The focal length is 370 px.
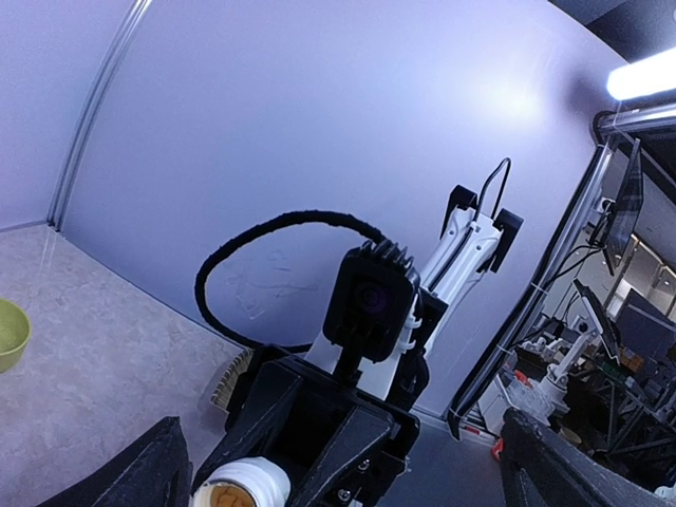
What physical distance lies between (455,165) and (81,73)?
78.0 cm

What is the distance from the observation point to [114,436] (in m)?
0.33

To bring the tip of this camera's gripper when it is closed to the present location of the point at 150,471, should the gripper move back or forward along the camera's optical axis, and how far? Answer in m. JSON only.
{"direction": "back", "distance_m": 0.022}

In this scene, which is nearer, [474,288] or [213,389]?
[213,389]

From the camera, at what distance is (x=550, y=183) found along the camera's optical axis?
658mm

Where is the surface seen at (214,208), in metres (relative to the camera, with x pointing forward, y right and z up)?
(0.702, -0.244, 0.089)

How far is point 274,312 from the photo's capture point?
73.5 cm

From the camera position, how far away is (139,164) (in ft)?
2.27

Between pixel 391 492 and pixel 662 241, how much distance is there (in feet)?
16.27

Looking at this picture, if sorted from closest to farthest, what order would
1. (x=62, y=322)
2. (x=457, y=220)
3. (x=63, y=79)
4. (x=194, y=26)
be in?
(x=457, y=220)
(x=62, y=322)
(x=63, y=79)
(x=194, y=26)

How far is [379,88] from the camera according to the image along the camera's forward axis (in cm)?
64.3

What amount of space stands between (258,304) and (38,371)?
1.470 ft

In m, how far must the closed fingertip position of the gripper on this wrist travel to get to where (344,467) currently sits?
0.05

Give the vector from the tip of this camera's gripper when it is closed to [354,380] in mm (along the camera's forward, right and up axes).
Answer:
(101, 7, -18)

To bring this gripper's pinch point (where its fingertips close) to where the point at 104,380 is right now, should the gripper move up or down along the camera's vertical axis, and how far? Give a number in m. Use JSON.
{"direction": "down", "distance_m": 0.114}

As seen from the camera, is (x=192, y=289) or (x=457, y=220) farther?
(x=192, y=289)

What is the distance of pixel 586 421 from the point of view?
115.60 inches

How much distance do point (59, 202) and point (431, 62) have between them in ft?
2.82

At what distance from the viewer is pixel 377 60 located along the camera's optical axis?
63.3cm

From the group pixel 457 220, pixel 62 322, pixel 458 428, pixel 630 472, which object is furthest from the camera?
pixel 630 472

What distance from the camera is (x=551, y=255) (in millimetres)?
667

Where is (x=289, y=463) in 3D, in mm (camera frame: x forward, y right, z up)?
(180, -27, -113)

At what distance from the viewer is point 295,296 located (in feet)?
2.38

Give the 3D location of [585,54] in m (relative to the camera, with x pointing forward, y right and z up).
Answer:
(0.597, 0.527, 0.427)

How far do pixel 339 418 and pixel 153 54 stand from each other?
2.613ft

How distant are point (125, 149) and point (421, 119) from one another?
2.009 ft
